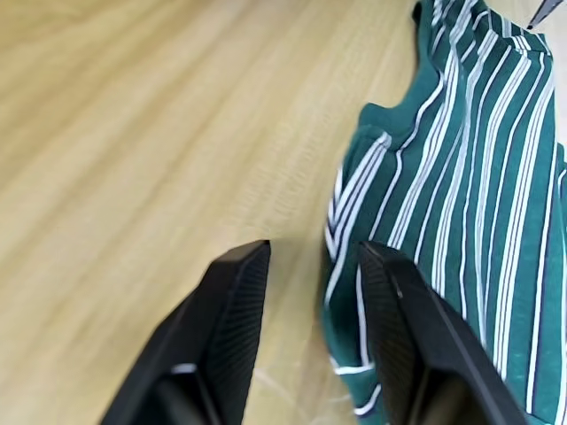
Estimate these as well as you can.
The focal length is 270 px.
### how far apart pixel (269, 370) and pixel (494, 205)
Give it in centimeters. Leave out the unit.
17.6

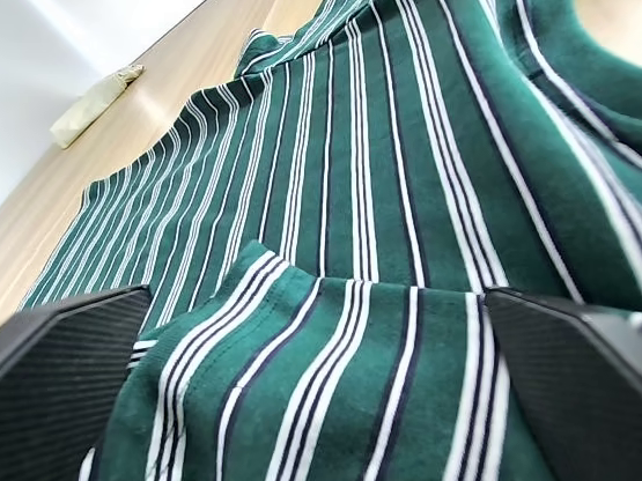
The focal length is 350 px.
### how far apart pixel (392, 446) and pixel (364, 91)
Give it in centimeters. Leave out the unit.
18.6

